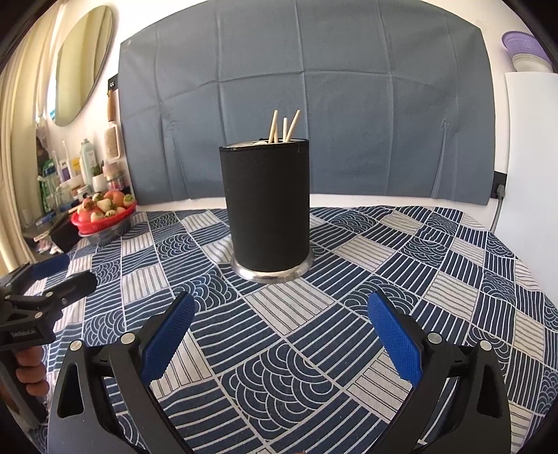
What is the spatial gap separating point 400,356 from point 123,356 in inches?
4.27

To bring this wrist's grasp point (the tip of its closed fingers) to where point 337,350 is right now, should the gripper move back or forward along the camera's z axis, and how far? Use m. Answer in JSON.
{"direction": "forward", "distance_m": 0.036}

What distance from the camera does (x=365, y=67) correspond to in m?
0.353

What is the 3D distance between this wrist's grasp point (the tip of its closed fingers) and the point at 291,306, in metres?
0.101

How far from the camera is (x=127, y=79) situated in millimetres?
416

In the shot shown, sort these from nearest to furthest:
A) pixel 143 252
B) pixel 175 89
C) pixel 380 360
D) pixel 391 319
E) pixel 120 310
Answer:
1. pixel 391 319
2. pixel 380 360
3. pixel 120 310
4. pixel 143 252
5. pixel 175 89

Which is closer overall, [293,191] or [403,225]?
[293,191]

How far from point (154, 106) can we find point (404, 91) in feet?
2.162

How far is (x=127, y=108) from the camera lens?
0.464 m

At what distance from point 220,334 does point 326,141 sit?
17.36 inches

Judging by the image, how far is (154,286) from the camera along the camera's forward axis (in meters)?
0.252

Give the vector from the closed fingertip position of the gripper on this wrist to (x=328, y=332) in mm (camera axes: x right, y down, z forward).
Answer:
(47, 59, 55)

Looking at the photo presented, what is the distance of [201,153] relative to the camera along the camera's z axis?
0.509 m

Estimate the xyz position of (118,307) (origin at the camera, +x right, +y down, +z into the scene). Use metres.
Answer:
(-0.211, 0.098, 0.211)

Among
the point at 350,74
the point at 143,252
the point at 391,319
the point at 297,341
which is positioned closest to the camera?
the point at 391,319

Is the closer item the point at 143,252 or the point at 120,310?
the point at 120,310

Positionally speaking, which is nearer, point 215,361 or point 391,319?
point 391,319

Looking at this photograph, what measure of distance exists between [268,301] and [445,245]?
0.315m

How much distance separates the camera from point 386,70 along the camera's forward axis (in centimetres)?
34.4

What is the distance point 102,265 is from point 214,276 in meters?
0.244

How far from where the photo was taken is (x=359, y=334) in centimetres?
17.8

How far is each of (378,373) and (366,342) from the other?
36mm

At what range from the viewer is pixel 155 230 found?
41.6 cm

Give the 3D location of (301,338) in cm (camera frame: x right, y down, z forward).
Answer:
(2.1, 9.8, 18.1)

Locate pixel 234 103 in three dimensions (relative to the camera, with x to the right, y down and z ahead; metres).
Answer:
(-0.105, -0.308, 0.438)

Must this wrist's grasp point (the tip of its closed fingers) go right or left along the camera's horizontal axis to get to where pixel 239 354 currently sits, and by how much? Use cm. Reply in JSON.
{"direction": "left", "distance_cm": 3.6}

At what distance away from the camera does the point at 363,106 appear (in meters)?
0.400
